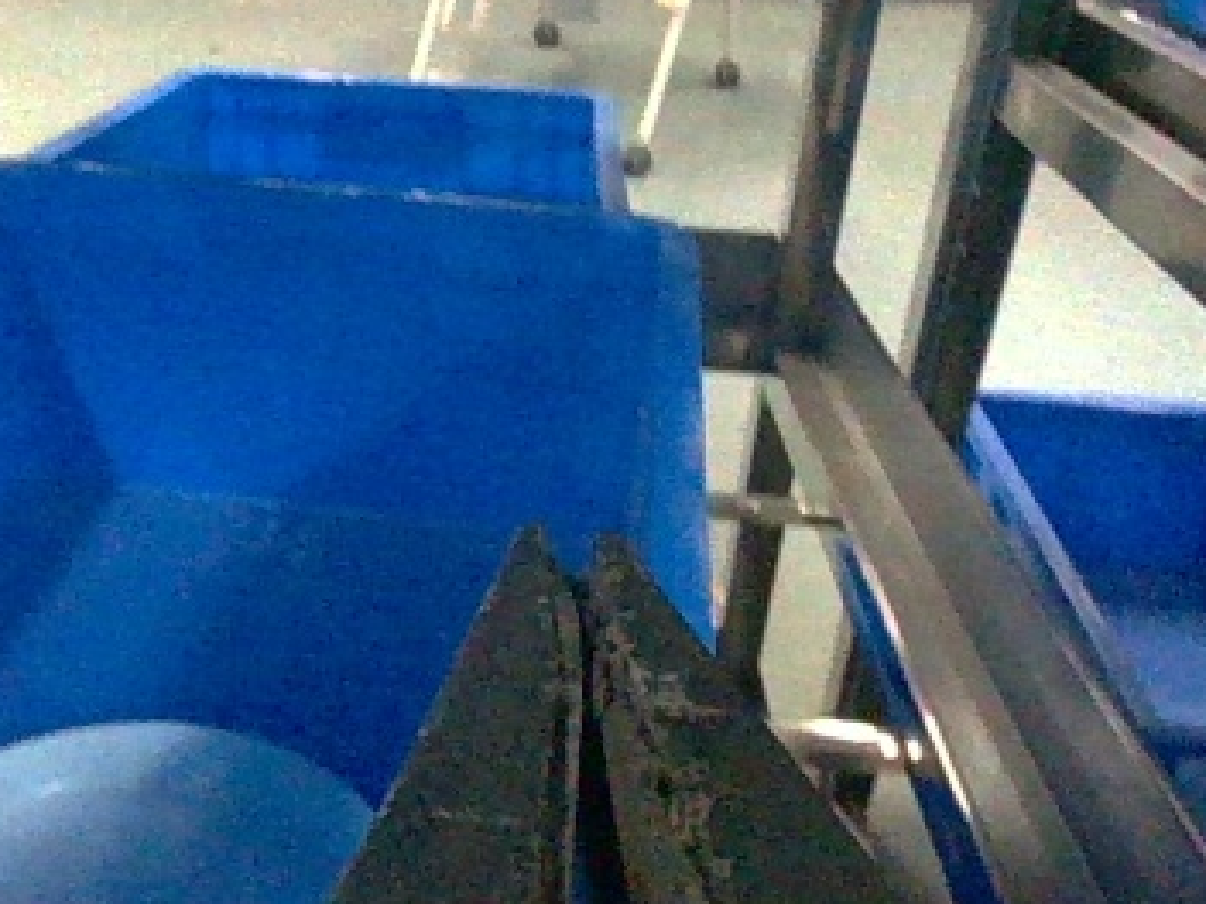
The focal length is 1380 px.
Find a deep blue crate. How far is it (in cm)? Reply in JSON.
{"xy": [289, 128], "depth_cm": 107.7}
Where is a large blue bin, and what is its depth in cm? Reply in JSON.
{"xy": [90, 443], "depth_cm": 67.2}
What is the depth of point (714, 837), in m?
0.070
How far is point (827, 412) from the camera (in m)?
0.894
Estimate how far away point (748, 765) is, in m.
0.075
